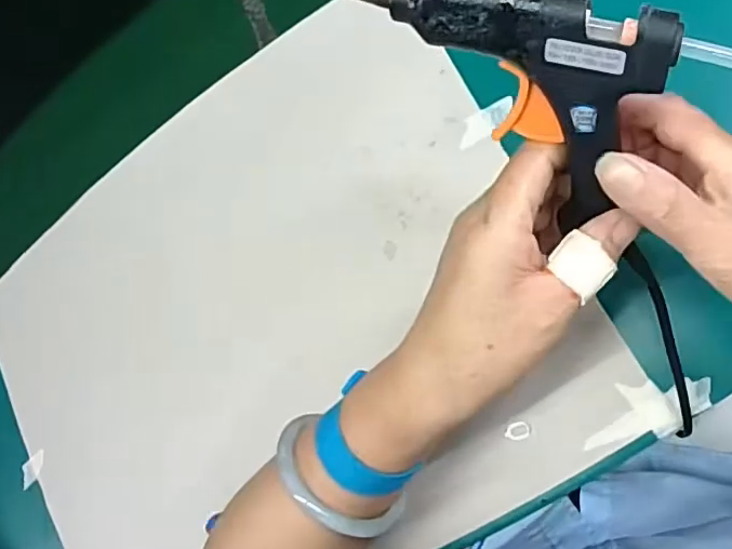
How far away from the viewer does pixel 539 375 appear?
1.214 ft

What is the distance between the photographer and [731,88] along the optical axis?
1.115ft

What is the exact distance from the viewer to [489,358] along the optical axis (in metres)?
0.26

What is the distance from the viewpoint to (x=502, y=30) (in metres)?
0.22

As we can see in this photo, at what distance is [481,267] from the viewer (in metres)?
0.25

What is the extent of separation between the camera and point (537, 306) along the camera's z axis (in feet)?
0.83
